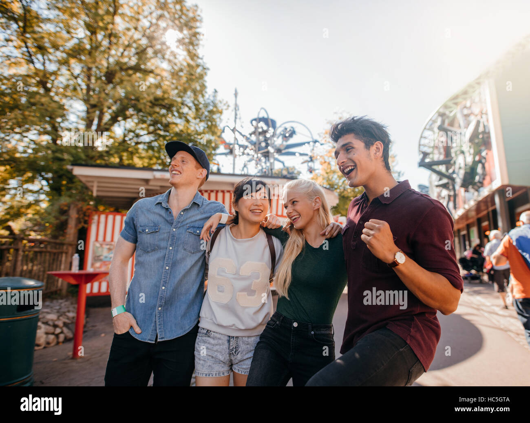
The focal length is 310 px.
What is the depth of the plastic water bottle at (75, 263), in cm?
614.5
